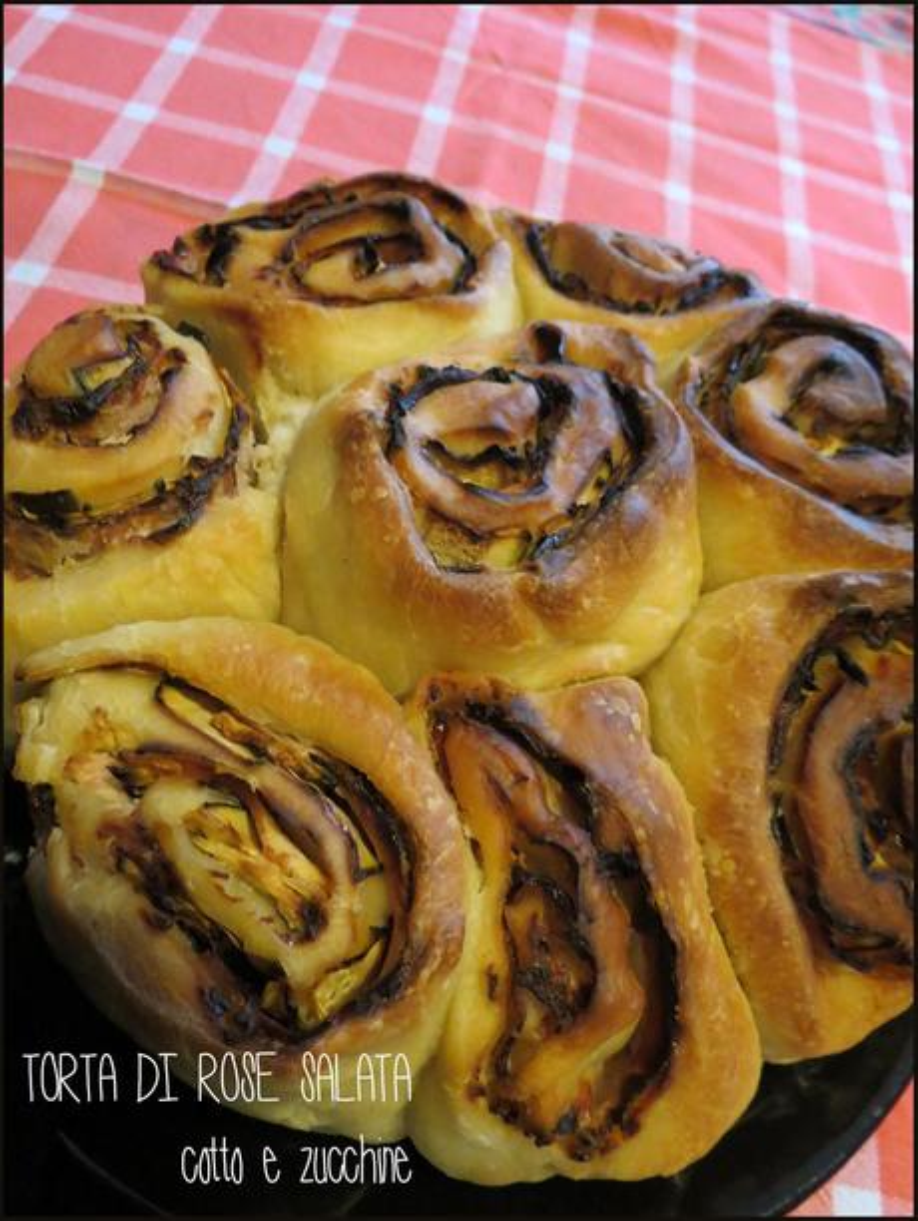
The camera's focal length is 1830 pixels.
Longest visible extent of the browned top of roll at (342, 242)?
Around 8.5 cm long.
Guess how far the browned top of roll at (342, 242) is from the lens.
Roughly 45.5 cm.
